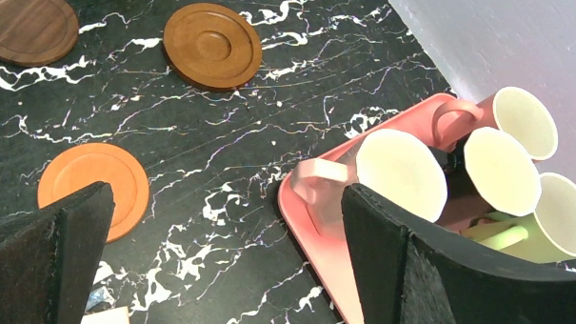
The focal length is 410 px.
> Is the dark brown coaster at (25, 24) closer to the left or right edge of the photo?
(A) left
(B) right
A
> Would turning the camera left swing it away from or toward the orange coaster at (92, 162)?
(A) toward
(B) away from
A
